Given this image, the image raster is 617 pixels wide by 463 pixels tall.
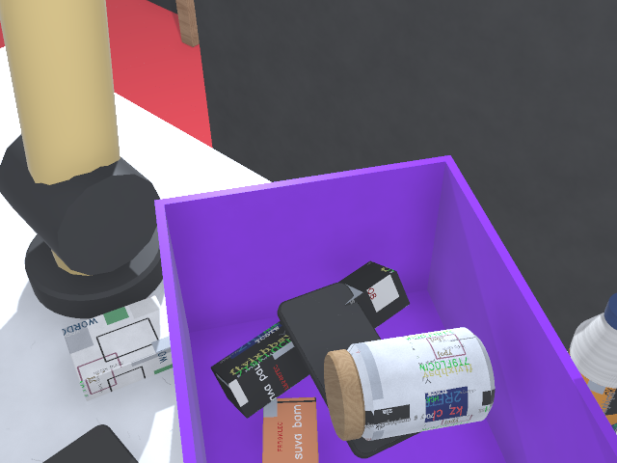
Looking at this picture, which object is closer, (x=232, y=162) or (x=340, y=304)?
(x=340, y=304)

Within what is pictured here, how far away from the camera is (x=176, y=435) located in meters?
0.650

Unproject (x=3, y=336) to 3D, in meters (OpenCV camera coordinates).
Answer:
(-0.301, 0.103, 0.733)

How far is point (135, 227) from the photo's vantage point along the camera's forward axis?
0.715m

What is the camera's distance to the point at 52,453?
2.095 feet

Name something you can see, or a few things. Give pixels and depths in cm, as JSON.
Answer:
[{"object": "jar", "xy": [408, 384], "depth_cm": 52.2}]

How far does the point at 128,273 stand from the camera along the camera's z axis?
744 mm

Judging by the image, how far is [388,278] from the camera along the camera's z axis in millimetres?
650

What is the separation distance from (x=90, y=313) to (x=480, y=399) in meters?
0.399

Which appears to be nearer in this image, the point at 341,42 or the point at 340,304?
the point at 340,304

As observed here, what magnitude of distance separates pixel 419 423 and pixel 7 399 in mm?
384

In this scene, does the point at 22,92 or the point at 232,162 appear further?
the point at 232,162

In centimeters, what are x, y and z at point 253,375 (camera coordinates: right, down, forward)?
(-4.5, 11.7, 60.5)

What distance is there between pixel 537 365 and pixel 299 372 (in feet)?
0.644

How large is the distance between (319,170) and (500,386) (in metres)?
0.870

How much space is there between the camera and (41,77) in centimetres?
60.1

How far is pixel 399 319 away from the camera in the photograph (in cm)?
73.7

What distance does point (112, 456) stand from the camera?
0.627 meters
